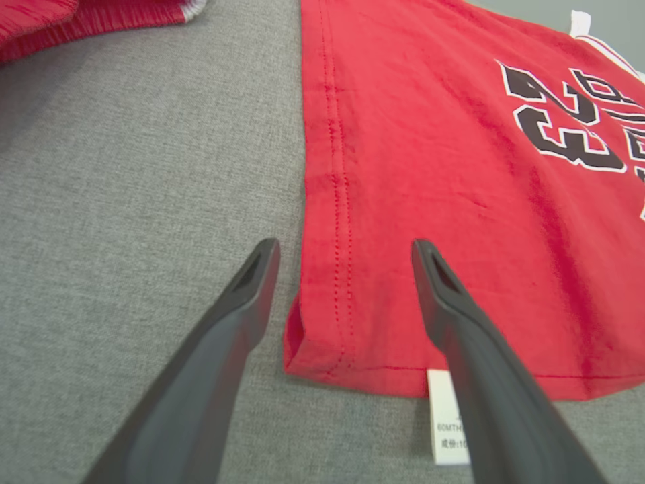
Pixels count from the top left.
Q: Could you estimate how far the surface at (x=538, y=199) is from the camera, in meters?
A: 0.162 m
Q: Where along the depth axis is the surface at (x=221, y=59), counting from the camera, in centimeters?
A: 15.8 cm
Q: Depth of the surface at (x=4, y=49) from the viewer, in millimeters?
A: 126 mm
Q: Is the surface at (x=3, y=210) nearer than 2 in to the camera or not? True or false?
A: false
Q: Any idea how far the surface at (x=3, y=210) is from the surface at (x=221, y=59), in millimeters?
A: 110 mm
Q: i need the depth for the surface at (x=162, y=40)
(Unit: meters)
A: 0.155 m
